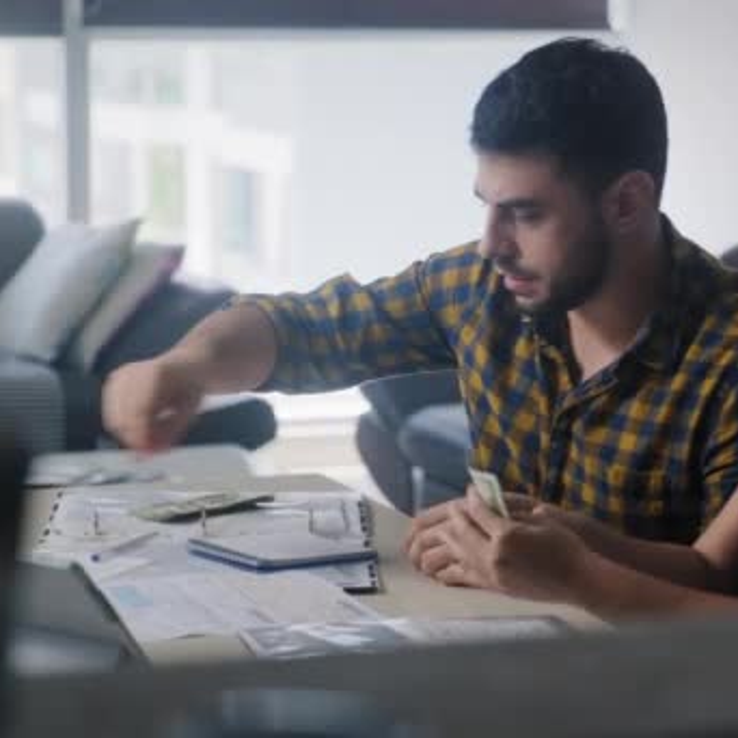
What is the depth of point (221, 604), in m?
1.861
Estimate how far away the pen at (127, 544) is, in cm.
212.0
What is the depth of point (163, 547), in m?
2.219
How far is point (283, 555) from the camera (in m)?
2.078
